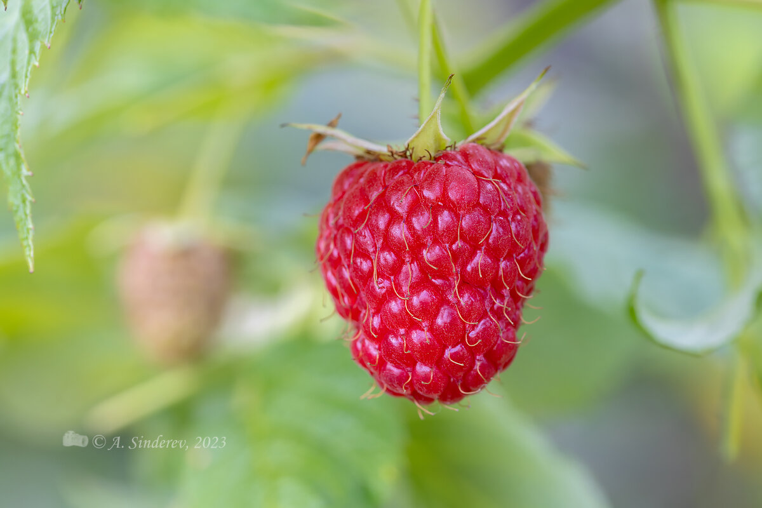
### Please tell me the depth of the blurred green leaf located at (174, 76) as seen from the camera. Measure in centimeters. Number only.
12.9

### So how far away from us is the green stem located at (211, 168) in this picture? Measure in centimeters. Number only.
12.7

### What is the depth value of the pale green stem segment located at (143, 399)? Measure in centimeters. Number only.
12.7

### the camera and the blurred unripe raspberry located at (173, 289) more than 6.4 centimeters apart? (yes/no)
Yes.

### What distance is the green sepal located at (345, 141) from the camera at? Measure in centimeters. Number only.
8.5

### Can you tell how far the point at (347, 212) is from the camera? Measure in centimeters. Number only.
8.4

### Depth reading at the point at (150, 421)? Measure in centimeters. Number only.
12.6

